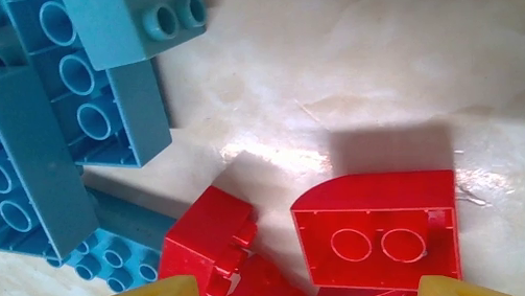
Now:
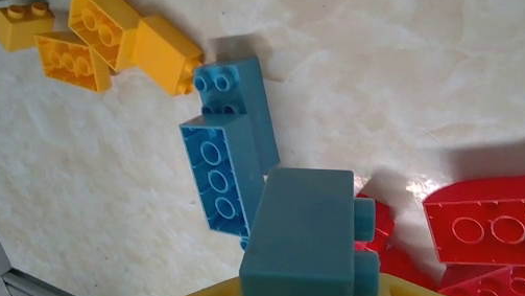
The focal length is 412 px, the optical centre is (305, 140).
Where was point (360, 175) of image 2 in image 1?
[211, 162]
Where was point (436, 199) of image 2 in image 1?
[310, 205]
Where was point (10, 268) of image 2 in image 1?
out of view
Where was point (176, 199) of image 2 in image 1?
out of view
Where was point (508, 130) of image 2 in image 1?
[409, 108]
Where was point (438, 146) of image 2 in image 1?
[316, 127]
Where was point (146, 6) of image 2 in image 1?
out of view
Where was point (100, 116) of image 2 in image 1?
out of view
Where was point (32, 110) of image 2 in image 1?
out of view
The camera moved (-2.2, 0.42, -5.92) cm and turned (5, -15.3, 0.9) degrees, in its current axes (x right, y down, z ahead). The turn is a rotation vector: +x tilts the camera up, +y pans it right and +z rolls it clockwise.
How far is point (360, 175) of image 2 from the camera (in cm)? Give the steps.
Same point in image 1: (211, 162)
Lens distortion: small
Corrected for the turn = (211, 162) rotated by (-5, 15.3, -0.9) degrees = (323, 198)
Disparity in x = 323 - 360 = -37 px
Pixels from centre = 323 - 305 = 18 px
Depth = (focal length * move right - pixels from centre * move ahead) / disparity = (412 * (-2.2) - 18 * (-5.92)) / (-37) = (-906.4 - (-106.56)) / (-37) = -799.84 / (-37) = 21.6 cm
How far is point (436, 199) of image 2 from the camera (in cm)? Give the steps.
Same point in image 1: (310, 205)
Lens distortion: small
Corrected for the turn = (310, 205) rotated by (-5, 15.3, -0.9) degrees = (426, 245)
Disparity in y = 245 - 199 = 46 px
Pixels from centre = 245 - 140 = 105 px
Depth = (focal length * move down - pixels from centre * move ahead) / disparity = (412 * 0.42 - 105 * (-5.92)) / 46 = (173.04 - (-621.6)) / 46 = 794.64 / 46 = 17.3 cm
